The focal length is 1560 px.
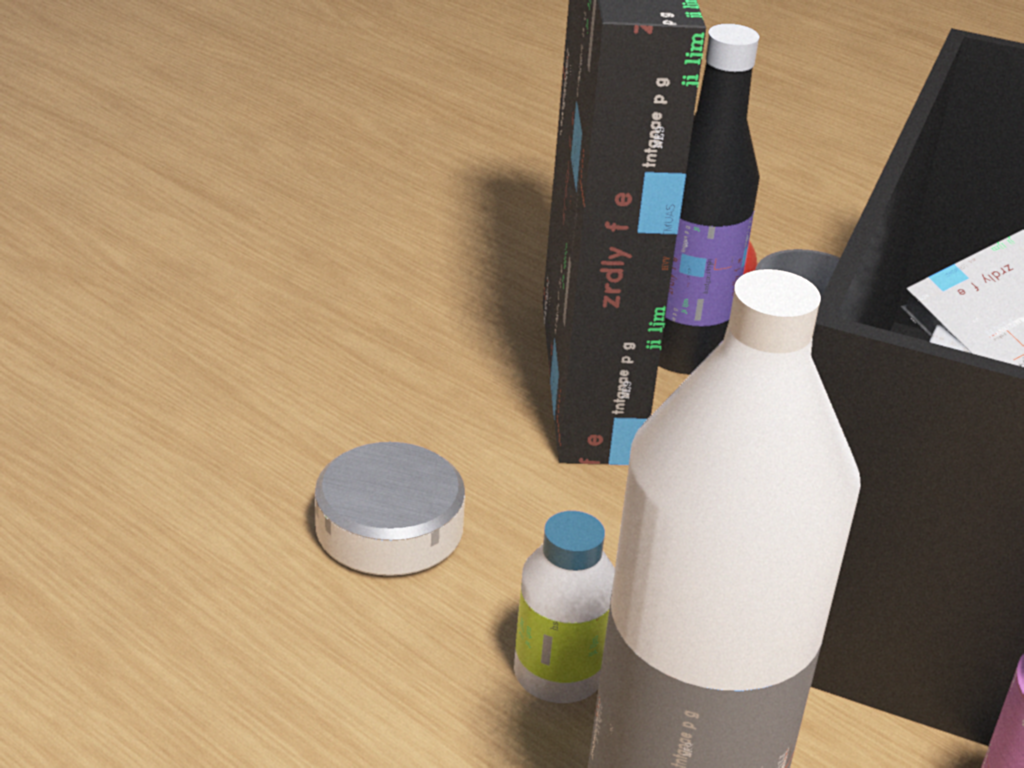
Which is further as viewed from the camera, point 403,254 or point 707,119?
point 403,254

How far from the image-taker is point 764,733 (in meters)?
0.629

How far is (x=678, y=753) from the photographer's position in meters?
0.633

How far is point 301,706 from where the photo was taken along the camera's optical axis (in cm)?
79.1

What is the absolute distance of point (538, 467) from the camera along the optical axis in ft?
3.144

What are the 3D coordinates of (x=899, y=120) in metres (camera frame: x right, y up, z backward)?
(0.345, 0.234, -1.385)

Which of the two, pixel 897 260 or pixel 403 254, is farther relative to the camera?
pixel 403 254

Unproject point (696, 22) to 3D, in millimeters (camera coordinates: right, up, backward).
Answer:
(95, 185, -799)

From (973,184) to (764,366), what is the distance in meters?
0.543

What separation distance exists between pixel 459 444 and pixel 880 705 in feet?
1.002

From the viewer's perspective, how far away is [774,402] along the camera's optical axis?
555mm

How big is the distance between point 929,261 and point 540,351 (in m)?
0.276

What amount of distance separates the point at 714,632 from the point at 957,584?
21.1 centimetres

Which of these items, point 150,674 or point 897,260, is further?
point 897,260

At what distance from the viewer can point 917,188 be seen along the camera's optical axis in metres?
0.967

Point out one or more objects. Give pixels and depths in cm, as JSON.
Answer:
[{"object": "can", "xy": [389, 508], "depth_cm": 86.5}]

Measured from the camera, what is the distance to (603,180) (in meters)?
0.846

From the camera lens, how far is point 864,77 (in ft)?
4.774
